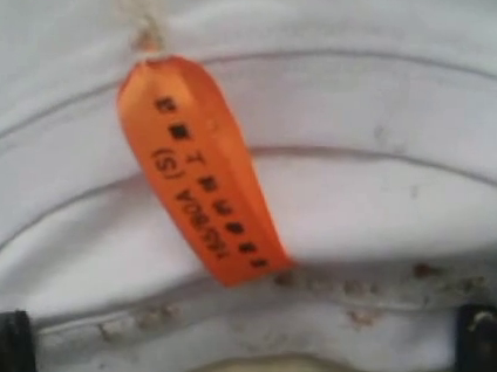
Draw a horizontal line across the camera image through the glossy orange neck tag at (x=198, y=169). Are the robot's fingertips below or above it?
Below
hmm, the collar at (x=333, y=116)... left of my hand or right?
Right
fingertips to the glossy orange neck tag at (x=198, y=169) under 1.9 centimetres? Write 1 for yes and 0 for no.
0
